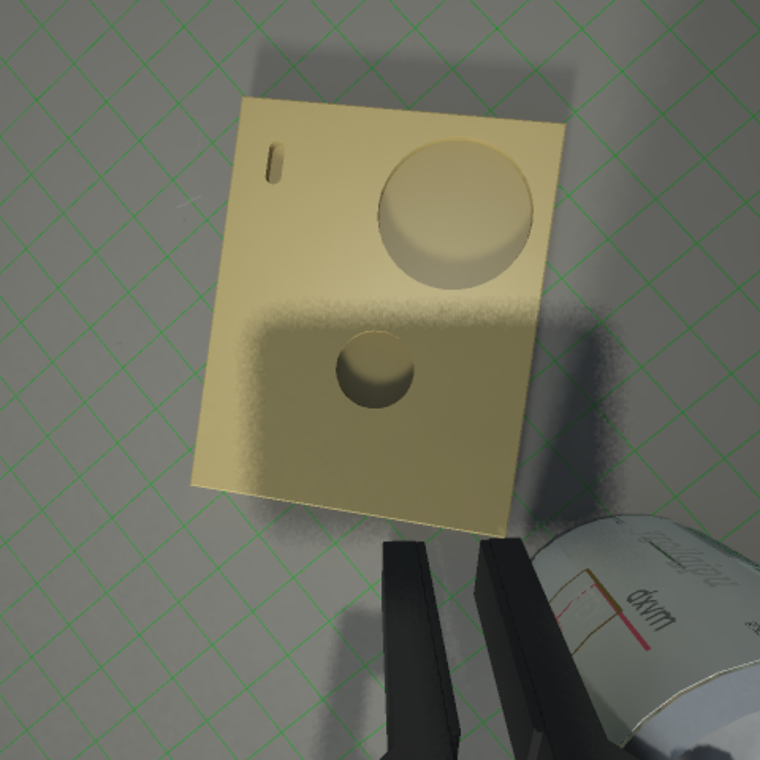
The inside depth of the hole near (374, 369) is 0.004 m.
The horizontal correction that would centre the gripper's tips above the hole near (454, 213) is 0.082 m.
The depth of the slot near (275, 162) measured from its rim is 0.005 m.
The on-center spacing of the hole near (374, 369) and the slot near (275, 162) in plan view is 0.068 m.
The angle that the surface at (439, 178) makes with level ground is 0°.
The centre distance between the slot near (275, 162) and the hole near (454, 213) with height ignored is 0.055 m.
